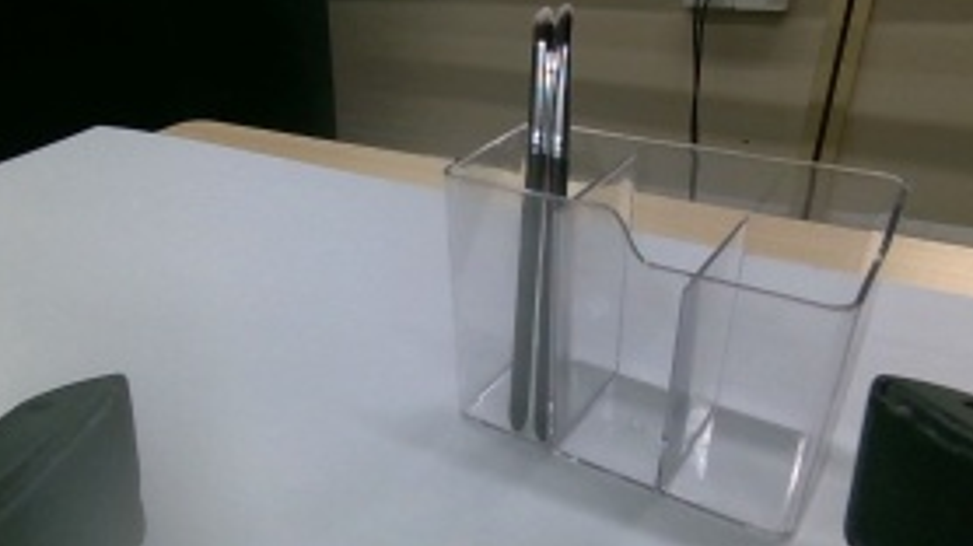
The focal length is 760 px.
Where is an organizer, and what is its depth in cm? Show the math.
Pixel: (719, 246)
Edges: (449, 236), (847, 360)
Size in pixels = sqrt((847 - 449)^2 + (360 - 236)^2) = 417 px
True size: about 12.5 cm
Depth = focal length * true size / size in pixels = 760 * 12.5 / 417 = 22.8 cm
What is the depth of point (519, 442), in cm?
28.6
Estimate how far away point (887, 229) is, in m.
0.22
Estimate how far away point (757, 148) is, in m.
1.40
